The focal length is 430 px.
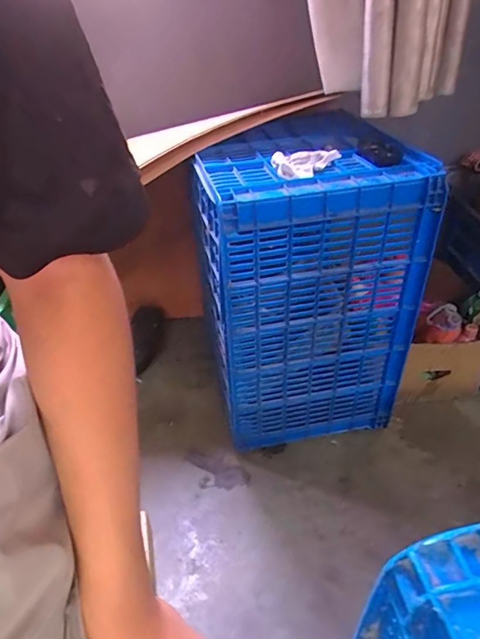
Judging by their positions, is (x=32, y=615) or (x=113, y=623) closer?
(x=32, y=615)

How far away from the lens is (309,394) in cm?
100.8

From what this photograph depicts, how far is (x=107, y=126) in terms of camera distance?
0.22 metres

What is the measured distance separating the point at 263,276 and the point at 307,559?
22.14 inches

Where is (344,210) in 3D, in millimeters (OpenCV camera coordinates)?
(180, -187, 746)

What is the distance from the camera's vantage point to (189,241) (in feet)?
4.02

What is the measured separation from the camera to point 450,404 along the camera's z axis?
118.3cm

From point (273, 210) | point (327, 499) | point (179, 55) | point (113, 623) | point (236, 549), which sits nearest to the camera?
point (113, 623)

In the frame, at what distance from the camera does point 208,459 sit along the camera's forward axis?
109.0 centimetres

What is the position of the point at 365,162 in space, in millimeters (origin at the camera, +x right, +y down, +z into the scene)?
(233, -293, 807)

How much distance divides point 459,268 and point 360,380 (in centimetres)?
61.1

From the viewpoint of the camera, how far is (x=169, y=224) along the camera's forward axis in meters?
1.22

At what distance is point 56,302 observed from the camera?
0.27 m

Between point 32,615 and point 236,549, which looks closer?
point 32,615

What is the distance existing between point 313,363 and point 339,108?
61.6 centimetres

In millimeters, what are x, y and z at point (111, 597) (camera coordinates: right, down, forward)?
(-84, 182, 283)

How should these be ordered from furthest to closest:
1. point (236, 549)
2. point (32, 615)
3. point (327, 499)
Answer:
point (327, 499), point (236, 549), point (32, 615)

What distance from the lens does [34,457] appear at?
288 mm

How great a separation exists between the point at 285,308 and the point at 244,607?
561 millimetres

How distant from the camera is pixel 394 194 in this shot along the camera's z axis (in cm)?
75.3

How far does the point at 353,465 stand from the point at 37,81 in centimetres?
105.6

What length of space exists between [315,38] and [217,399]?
3.011 ft

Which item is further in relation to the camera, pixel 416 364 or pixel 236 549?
pixel 416 364
